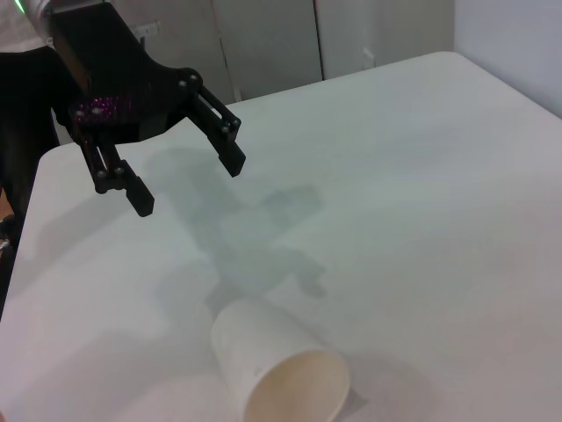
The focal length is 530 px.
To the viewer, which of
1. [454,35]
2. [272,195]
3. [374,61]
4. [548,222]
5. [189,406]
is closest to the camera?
[189,406]

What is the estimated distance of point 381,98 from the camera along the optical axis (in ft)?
2.36

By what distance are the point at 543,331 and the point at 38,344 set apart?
1.310ft

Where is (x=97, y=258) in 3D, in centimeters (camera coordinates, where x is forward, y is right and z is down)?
(52.5, -18.6, 4.5)

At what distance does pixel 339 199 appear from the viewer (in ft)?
1.81

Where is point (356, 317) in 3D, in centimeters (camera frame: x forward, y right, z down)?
(42.6, 5.6, 8.4)

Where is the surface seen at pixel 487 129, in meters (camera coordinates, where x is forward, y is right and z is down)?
(0.623, 0.233, -0.096)

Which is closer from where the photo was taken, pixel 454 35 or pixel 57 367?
pixel 57 367

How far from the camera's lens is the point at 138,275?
0.50 m

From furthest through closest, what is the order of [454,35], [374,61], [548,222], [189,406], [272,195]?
[374,61] > [454,35] > [272,195] > [548,222] > [189,406]

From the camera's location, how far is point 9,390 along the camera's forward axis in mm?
411

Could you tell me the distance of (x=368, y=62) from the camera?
4.791 feet

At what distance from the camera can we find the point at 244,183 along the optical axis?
59.7 centimetres

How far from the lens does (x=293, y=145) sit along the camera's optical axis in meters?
0.65

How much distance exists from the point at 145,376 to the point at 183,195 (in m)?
0.24

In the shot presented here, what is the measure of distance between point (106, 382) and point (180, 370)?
0.184 feet

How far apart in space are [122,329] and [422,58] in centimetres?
59.2

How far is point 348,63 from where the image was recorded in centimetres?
159.9

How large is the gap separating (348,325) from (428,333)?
0.06m

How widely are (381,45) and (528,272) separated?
1.02 metres

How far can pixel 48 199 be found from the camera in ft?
2.04

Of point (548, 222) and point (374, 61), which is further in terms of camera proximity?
point (374, 61)
